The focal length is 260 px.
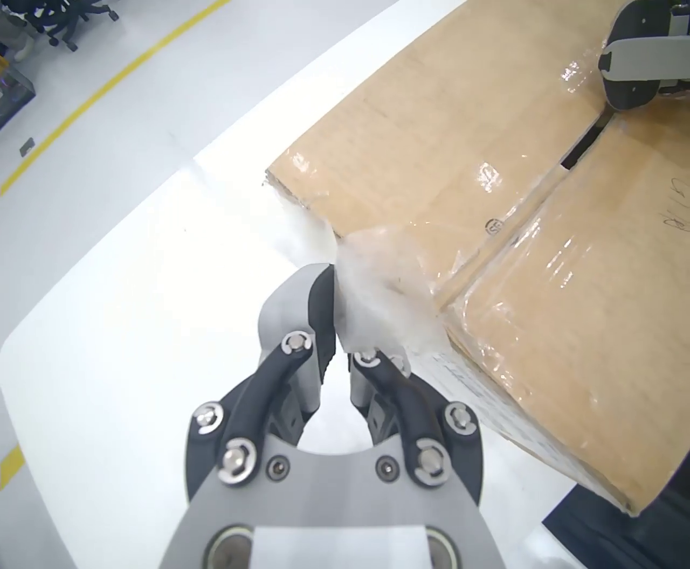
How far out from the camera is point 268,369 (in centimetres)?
8.4

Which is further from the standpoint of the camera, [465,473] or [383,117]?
[383,117]

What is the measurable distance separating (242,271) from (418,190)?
245 mm

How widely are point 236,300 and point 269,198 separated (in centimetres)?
14.1

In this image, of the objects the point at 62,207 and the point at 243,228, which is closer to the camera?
the point at 243,228

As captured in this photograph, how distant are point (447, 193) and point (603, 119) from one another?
107 millimetres

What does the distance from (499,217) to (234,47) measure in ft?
6.18

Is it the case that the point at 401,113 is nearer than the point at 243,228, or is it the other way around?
the point at 401,113

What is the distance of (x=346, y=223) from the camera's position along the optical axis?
13.1 centimetres

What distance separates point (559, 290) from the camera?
11.1cm

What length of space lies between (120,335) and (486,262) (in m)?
0.41

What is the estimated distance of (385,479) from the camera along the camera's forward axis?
6.0 cm

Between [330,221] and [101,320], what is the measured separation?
37.2cm

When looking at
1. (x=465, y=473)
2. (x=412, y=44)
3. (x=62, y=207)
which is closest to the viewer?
(x=465, y=473)

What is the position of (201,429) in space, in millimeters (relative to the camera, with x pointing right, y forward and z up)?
(-37, 70, -40)

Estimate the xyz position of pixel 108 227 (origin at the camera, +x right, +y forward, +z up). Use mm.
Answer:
(-1059, 1146, 281)

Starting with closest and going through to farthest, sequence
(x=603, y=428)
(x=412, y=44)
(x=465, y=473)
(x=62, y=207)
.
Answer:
(x=465, y=473), (x=603, y=428), (x=412, y=44), (x=62, y=207)

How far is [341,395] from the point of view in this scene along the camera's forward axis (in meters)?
0.27

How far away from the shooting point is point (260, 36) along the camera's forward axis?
133.5cm

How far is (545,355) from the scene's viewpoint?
0.350ft

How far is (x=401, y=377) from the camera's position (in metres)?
0.09

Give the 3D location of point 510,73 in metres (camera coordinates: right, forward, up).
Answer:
(0.102, 0.139, 0.125)

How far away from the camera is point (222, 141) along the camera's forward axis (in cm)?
36.7
